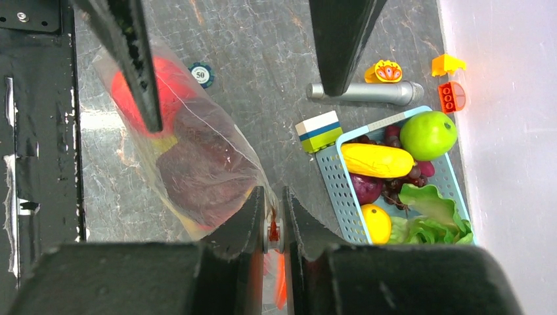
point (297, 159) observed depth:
471 millimeters
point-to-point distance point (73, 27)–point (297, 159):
365 millimeters
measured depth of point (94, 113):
372 millimeters
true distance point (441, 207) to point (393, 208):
111 millimeters
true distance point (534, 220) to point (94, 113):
761 millimeters
